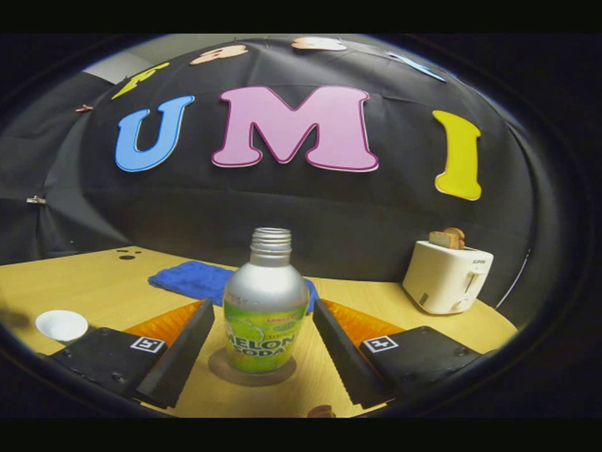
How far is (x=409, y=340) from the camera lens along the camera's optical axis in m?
0.07

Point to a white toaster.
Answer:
[448,276]

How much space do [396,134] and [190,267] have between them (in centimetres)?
59.2

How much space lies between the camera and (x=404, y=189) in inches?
15.65

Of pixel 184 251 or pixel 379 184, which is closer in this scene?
pixel 379 184

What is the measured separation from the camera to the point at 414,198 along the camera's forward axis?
0.40 meters

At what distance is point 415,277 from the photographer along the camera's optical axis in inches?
16.28

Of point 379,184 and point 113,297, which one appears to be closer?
point 113,297

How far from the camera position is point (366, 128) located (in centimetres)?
37.0

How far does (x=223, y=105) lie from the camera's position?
1.228 ft

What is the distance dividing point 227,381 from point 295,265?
1.167ft

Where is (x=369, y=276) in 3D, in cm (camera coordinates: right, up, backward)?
(18.3, -14.4, -48.3)

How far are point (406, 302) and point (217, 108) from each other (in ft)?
2.23

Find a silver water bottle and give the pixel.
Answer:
(267, 307)

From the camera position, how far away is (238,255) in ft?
1.58

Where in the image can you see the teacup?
(62,324)

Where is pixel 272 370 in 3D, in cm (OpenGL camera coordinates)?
(-2.0, -16.2, -14.8)

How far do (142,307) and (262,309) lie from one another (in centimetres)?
27.1

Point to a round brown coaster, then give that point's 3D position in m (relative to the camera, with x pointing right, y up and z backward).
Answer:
(248, 380), at (-0.044, -0.185, -0.145)

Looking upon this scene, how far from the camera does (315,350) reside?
21.7cm

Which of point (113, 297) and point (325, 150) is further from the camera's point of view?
point (325, 150)
